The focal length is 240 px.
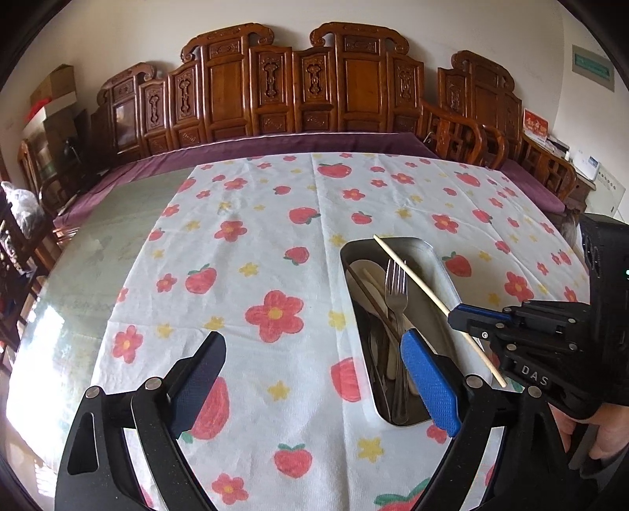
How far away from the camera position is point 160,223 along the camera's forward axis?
1.360 ft

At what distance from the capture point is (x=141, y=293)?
297 mm

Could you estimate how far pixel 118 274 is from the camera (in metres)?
0.324

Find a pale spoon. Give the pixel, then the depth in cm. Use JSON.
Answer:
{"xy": [363, 267], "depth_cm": 28.5}

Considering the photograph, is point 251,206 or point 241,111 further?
point 241,111

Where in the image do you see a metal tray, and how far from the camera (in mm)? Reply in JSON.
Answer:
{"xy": [442, 271], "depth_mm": 254}

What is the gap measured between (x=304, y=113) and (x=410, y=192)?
35.00 inches

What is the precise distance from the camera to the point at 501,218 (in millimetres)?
422

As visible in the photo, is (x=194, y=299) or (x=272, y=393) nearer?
(x=272, y=393)

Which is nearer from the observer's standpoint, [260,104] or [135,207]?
[135,207]

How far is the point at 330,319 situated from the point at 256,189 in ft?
1.077

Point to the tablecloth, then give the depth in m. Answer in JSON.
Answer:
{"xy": [275, 243], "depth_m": 0.362}

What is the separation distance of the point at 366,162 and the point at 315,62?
0.842m

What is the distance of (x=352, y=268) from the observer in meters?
0.283

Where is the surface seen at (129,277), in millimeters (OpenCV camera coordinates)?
(-308, 16, 318)

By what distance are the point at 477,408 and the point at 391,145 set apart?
112.9 centimetres

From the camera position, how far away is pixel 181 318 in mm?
272

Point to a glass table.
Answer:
[109, 243]

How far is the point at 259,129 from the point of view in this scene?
43.00 inches

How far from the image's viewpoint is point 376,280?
280 millimetres

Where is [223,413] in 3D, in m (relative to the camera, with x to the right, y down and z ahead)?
(-0.091, 0.146, 0.198)
